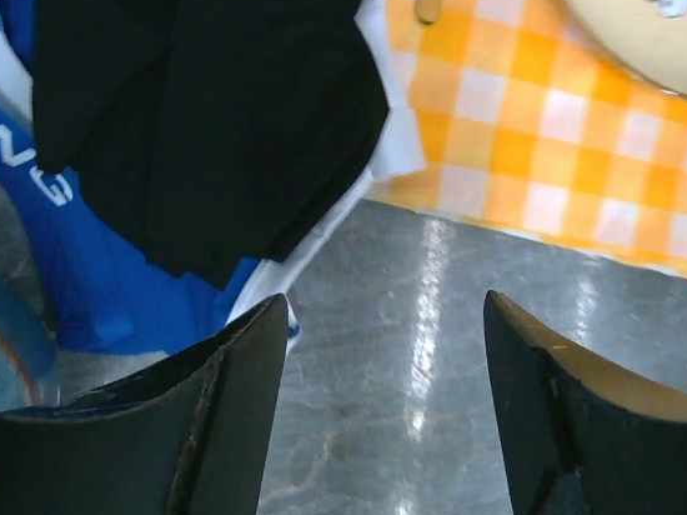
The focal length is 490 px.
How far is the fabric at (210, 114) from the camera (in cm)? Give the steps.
Real size ≈ 13.6 cm
Endpoints: (34, 114), (386, 114)
Size in pixels = 386 - 34 = 352 px
Distance = focal length * real size / size in pixels = 490 * 13.6 / 352 = 18.9 cm
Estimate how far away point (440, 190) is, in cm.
26.4
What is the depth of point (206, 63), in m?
0.187
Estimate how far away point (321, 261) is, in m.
0.265
